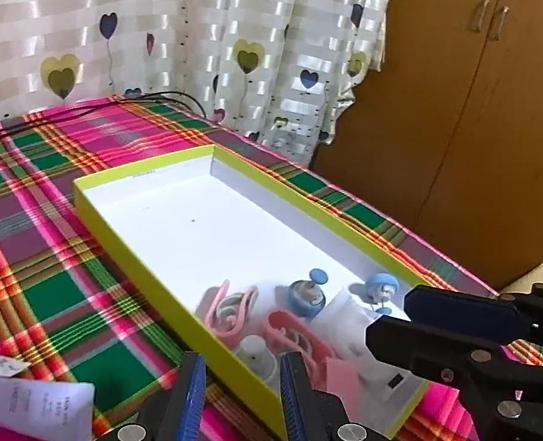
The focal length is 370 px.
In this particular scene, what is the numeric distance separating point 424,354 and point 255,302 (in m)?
0.132

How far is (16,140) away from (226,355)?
40.5cm

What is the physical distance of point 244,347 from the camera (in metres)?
0.178

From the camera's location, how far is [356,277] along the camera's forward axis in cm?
29.2

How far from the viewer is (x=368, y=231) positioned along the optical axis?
0.355m

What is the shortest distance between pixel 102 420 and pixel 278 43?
0.791 metres

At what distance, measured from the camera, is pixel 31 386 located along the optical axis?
14.3 centimetres

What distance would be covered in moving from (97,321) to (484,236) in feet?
3.379

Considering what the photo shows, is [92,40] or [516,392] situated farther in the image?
[92,40]

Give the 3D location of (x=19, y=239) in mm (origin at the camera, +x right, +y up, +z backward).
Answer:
(-199, -9, -247)

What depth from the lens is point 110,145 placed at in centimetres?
40.6

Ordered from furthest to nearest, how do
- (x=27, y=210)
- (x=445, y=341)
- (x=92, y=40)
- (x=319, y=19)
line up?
1. (x=319, y=19)
2. (x=92, y=40)
3. (x=27, y=210)
4. (x=445, y=341)

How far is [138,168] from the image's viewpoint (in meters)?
0.311

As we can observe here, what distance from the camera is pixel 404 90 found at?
97.7cm

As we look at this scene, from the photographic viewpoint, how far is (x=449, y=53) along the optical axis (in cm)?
85.9

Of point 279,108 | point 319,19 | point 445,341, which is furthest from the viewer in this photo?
point 279,108

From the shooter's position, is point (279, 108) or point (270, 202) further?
point (279, 108)

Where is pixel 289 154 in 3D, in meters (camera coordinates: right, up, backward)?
(0.050, 0.186, -1.040)

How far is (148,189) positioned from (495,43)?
937 millimetres

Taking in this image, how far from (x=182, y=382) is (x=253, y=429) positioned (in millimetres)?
101

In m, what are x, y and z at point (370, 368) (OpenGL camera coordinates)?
(0.061, -0.087, -0.206)

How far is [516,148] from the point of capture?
819 millimetres
